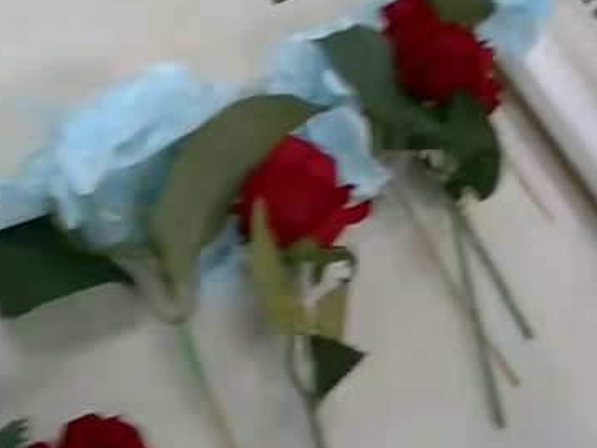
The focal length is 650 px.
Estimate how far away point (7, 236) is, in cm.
30.0
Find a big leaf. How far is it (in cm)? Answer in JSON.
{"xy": [201, 188], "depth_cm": 29.9}
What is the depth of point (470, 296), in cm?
51.8
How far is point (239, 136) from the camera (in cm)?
29.9
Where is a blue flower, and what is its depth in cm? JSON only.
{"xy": [98, 163], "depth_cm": 26.0}
